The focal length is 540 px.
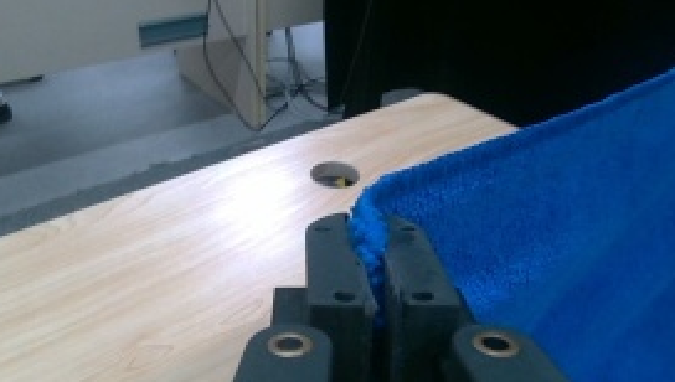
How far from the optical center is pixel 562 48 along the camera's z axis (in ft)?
4.00

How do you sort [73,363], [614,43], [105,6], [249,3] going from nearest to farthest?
1. [73,363]
2. [614,43]
3. [105,6]
4. [249,3]

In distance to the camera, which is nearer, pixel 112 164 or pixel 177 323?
pixel 177 323

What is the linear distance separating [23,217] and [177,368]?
1.24 m

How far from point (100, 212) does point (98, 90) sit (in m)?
1.72

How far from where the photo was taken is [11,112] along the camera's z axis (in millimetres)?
1760

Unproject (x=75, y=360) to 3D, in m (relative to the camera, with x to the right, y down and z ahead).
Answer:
(-0.170, 0.110, 0.332)

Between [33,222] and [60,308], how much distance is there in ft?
3.70

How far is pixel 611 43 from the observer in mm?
1133

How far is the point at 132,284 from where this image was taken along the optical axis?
39.4 cm

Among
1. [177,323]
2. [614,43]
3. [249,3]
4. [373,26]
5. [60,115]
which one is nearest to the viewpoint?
[177,323]

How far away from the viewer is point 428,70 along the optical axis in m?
1.60

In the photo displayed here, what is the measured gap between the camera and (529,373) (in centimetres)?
6.6

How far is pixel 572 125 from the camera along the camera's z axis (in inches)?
7.32

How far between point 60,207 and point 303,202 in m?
1.14

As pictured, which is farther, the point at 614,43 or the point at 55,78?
the point at 55,78

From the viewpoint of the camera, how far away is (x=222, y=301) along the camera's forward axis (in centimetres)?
38.8

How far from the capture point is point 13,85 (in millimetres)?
1972

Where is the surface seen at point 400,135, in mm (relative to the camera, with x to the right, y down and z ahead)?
(71, -63, 628)

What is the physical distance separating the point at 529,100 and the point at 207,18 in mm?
949

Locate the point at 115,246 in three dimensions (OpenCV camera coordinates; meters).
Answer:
(-0.182, 0.046, 0.428)

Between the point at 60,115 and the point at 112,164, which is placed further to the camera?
the point at 60,115

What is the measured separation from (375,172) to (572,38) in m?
0.84
